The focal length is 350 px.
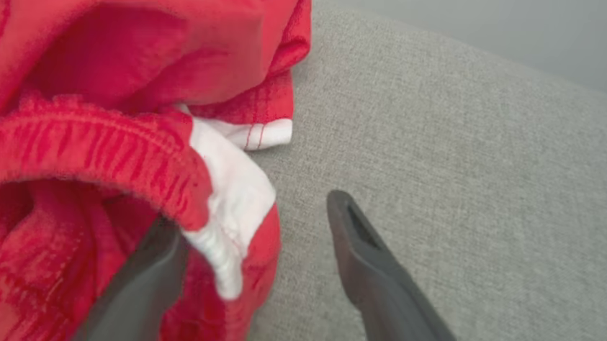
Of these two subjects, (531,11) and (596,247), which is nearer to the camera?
(596,247)

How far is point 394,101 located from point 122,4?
0.141 m

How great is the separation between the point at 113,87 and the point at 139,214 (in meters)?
0.045

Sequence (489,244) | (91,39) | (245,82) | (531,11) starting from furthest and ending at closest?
(531,11) > (489,244) > (245,82) > (91,39)

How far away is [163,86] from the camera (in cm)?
10.4

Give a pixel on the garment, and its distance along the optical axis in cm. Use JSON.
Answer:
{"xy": [27, 108], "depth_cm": 7.7}

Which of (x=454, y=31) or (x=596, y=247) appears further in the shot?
(x=454, y=31)

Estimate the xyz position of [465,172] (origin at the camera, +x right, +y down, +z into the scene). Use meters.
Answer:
(0.072, 0.001, 0.165)

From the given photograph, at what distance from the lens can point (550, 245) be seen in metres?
0.149

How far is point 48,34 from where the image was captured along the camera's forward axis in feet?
0.234

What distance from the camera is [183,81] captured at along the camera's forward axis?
10.5 centimetres

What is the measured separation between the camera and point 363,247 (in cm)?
8.4

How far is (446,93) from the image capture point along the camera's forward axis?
0.646 feet

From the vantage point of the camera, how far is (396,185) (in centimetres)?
15.6

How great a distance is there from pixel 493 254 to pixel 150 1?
0.477ft

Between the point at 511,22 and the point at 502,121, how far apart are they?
0.351 m

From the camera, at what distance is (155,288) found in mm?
70

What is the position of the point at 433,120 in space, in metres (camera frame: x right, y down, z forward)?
(0.064, -0.025, 0.183)
